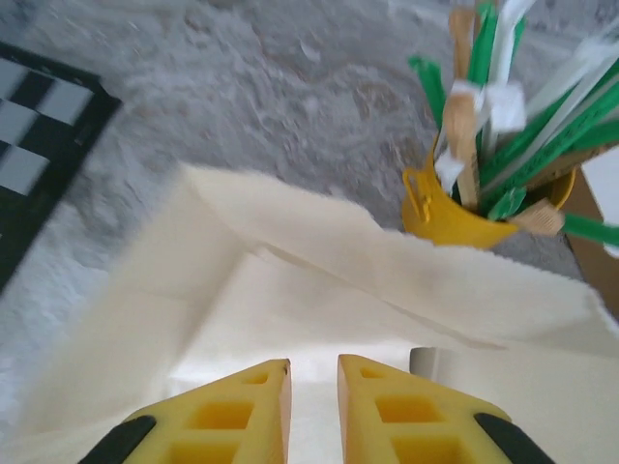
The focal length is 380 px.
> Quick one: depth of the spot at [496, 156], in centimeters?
The spot at [496, 156] sits about 25.7 cm away.
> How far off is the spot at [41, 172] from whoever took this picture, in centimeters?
Close to 35.2 cm.
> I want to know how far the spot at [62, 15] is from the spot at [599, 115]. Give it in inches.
22.1 in
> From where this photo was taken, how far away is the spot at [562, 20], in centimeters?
Roughly 42.1 cm.
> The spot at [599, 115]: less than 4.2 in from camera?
no
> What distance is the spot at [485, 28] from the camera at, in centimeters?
Looks like 19.3 cm.
